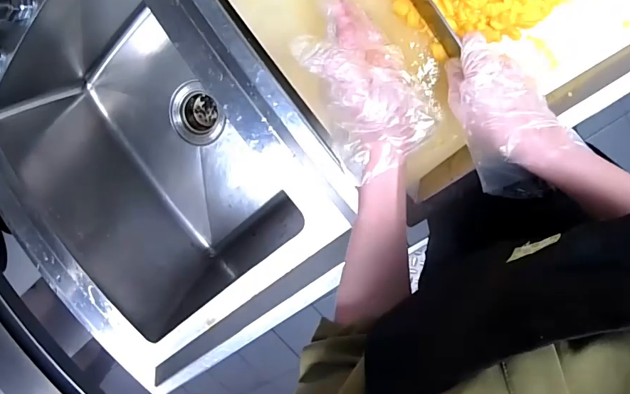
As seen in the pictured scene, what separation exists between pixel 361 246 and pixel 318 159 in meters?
0.11

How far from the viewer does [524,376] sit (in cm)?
18.2

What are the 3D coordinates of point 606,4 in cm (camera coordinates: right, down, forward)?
(26.9, -19.3, 32.7)

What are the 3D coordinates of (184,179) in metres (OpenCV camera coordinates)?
(-0.250, -0.032, 0.806)

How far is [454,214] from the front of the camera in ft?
1.37

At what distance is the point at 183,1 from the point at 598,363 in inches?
18.45

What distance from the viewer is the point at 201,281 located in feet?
2.58

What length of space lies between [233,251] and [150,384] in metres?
0.31

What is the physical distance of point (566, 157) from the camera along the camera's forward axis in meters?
0.29

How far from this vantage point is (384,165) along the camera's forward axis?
35.3 cm

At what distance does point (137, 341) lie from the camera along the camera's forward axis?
0.61 m

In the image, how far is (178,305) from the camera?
0.71 m

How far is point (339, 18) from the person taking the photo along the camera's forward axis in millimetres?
343

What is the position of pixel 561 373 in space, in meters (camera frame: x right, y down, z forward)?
(0.112, 0.087, 0.173)

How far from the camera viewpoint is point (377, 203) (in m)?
0.36

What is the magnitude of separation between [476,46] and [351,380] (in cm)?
26.9
